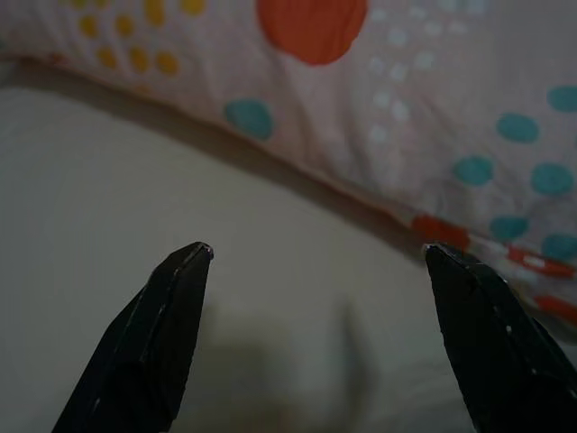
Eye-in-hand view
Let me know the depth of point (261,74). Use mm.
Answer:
Depth: 189 mm.
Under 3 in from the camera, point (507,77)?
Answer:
No.
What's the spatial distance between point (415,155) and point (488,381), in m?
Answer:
Approximately 0.12 m.
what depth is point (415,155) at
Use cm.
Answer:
The camera is 18 cm from point (415,155).
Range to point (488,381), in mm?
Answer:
Point (488,381) sits about 76 mm away.
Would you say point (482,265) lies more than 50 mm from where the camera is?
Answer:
Yes.
